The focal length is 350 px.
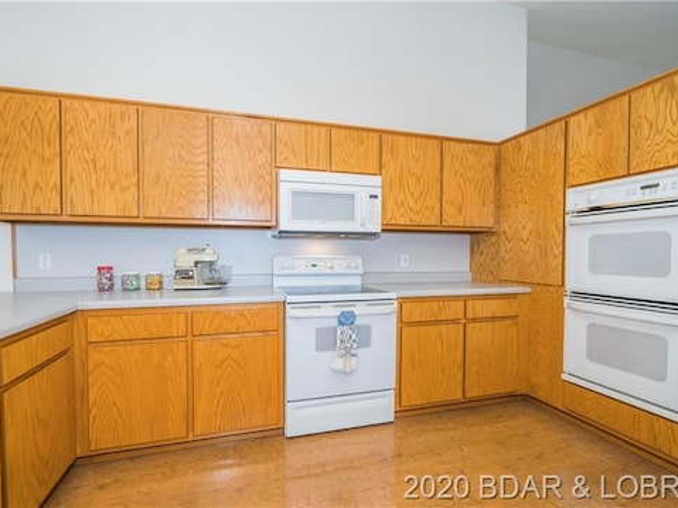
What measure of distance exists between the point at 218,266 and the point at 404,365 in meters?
1.47

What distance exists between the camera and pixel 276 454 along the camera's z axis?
78.1 inches

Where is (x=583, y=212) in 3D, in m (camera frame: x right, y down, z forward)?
(1.54, -0.26, 2.37)

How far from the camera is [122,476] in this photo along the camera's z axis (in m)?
1.74

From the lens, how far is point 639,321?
6.80ft

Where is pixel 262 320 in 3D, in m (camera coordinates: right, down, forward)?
(-0.47, 0.40, 2.11)

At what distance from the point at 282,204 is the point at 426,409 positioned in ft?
5.79

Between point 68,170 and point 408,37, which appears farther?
point 408,37

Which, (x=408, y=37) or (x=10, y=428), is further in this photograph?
(x=408, y=37)

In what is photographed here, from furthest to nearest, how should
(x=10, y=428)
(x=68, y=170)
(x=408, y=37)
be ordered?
(x=408, y=37) > (x=68, y=170) > (x=10, y=428)

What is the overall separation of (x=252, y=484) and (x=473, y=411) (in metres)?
1.68

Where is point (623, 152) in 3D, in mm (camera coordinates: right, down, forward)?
(1608, -582, 2147)

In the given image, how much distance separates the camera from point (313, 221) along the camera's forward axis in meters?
2.45

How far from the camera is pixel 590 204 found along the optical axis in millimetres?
2304

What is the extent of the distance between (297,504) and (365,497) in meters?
0.32

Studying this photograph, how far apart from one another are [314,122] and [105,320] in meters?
1.81

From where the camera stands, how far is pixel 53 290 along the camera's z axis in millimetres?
2155

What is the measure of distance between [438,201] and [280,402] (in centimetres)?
189

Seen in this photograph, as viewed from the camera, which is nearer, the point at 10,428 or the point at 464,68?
the point at 10,428

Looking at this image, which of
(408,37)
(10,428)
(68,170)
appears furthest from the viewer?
(408,37)

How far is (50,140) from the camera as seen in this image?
191 centimetres

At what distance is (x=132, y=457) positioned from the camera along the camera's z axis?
1.89 metres

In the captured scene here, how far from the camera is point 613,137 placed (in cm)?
220
